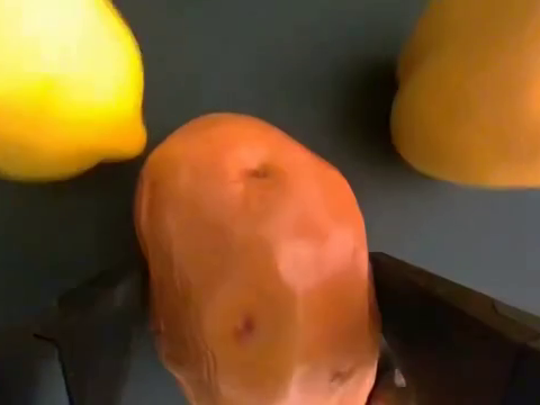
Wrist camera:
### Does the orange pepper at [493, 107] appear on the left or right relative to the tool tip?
right

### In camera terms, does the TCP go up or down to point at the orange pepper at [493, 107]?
up

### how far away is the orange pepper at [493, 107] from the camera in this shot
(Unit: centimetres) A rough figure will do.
about 10 cm

